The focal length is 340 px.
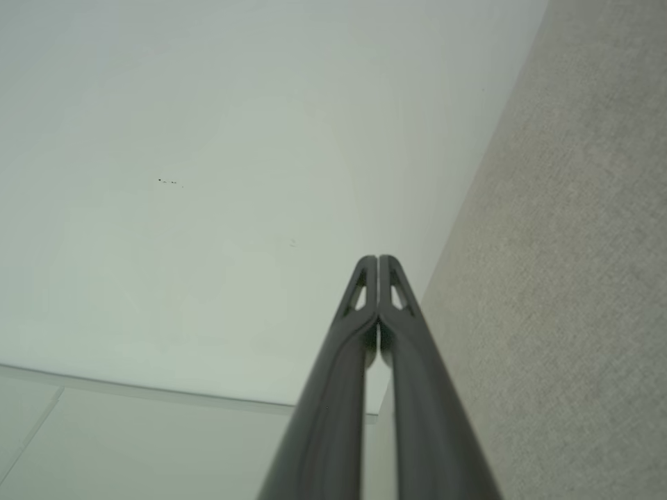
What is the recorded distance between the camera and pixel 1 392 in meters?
0.836

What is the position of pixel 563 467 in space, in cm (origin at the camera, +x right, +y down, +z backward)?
(13.0, 12.4, -17.5)

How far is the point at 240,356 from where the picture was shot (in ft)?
3.135

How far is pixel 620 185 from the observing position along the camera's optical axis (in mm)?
164

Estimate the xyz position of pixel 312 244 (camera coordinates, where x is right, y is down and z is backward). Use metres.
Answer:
(-0.044, -0.013, -0.724)

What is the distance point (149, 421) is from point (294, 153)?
29.23 inches

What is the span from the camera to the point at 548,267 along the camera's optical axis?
21.2 cm

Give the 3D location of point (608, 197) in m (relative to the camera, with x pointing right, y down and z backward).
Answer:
(0.155, -0.030, -0.171)

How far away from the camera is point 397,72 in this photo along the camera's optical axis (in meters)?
0.517

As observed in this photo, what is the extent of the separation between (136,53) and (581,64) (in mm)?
615

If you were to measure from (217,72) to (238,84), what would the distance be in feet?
0.114

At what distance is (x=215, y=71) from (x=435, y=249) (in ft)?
1.679

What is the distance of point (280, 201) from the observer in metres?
0.674

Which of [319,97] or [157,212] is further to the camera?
[157,212]

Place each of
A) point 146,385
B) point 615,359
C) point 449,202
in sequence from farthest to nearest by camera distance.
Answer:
point 146,385, point 449,202, point 615,359

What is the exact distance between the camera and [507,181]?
290mm

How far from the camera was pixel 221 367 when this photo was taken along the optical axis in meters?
0.985

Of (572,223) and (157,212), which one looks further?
(157,212)

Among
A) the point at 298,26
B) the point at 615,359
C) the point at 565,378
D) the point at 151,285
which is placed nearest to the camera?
the point at 615,359

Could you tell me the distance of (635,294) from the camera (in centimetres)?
14.7

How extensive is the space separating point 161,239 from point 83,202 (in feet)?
0.522

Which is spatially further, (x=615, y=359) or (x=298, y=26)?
(x=298, y=26)

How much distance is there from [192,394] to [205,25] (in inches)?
37.18
